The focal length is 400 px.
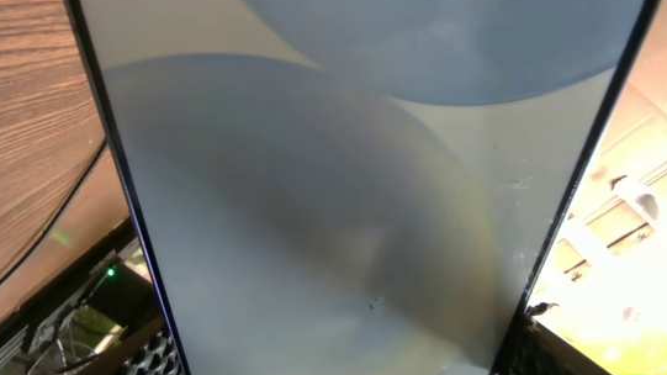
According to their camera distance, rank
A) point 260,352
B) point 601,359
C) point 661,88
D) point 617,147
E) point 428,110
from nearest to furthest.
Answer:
point 428,110 → point 260,352 → point 661,88 → point 617,147 → point 601,359

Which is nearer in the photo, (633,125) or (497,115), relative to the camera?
(497,115)

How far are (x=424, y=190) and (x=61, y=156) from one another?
302mm

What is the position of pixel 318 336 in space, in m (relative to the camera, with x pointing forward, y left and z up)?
(0.085, 0.003, -0.032)

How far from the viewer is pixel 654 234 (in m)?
0.898

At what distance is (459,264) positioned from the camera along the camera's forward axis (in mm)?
76

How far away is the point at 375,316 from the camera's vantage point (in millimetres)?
82

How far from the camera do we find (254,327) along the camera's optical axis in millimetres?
83

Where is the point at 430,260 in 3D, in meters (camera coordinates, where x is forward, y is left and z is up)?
(0.076, -0.018, -0.014)

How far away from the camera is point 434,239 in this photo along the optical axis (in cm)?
7.3

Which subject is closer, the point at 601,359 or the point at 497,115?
the point at 497,115

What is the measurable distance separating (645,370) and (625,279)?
328mm

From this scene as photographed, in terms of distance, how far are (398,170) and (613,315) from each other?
1.235 metres

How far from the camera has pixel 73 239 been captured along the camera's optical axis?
412 millimetres

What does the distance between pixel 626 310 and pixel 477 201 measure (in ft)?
3.991

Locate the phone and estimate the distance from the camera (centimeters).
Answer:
[338,194], 6.9 centimeters

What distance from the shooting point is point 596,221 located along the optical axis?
918 mm

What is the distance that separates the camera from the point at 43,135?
0.248 m
